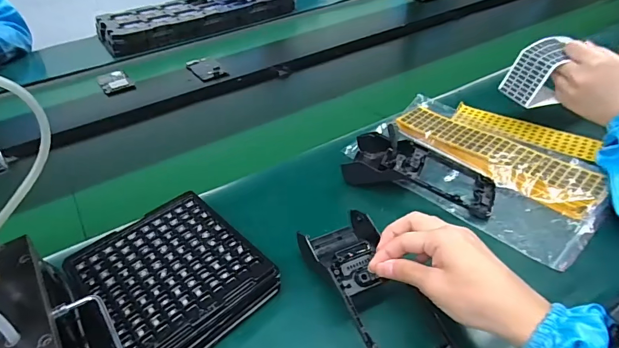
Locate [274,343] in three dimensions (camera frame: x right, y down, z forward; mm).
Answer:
(-35, 162, 355)

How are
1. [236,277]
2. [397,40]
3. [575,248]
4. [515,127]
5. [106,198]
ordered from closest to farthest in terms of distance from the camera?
1. [236,277]
2. [575,248]
3. [106,198]
4. [515,127]
5. [397,40]

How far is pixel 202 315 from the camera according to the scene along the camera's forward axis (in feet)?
1.05

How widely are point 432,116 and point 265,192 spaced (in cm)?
29.7

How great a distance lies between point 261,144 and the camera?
761mm

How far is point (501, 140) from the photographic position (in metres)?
0.57

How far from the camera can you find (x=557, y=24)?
1.08 meters

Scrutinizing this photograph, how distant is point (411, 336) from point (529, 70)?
17.07 inches

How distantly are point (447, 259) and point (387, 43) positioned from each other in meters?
0.77

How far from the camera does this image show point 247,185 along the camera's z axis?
19.88 inches

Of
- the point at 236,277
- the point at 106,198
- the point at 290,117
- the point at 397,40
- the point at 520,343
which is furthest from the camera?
the point at 397,40

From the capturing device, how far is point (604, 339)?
26.5 cm

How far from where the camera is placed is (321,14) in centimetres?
130.3

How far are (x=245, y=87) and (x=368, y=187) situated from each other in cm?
40.4

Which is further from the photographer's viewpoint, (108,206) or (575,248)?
(108,206)

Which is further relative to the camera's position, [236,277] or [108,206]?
[108,206]

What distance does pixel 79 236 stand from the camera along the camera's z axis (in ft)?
1.54

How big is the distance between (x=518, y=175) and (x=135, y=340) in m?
0.48

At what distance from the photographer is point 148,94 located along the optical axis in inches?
33.81

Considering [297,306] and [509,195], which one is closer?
[297,306]

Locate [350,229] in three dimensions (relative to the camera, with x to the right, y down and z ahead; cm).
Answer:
(4.5, 6.6, 45.6)

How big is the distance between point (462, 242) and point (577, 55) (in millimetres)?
382

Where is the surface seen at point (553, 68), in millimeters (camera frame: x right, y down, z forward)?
(324, -141, 570)
